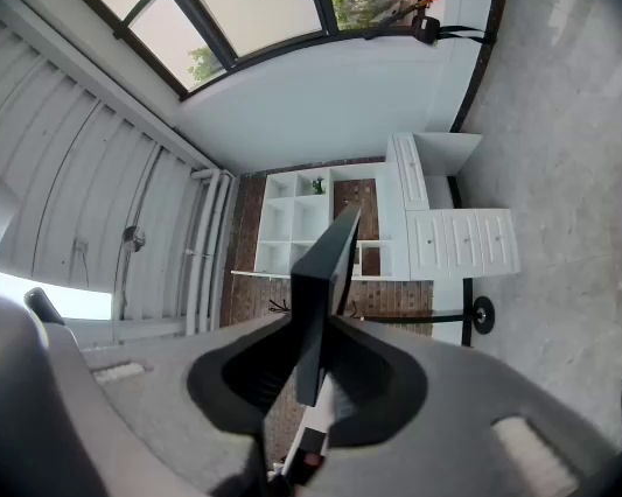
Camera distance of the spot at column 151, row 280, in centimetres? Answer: Around 149.4 cm
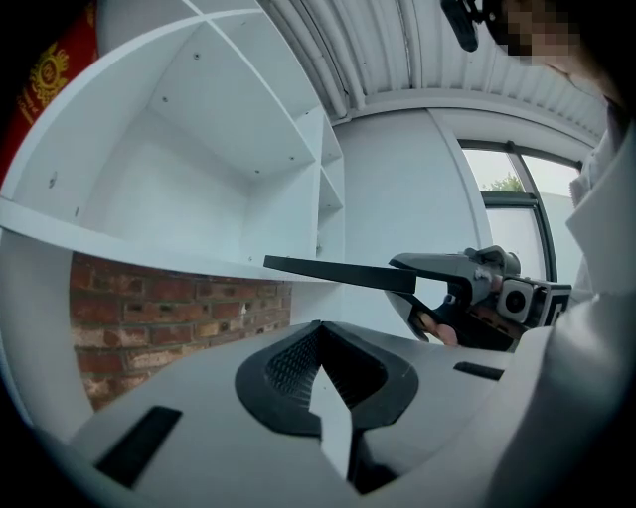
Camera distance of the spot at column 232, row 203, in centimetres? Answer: Around 41.2 cm
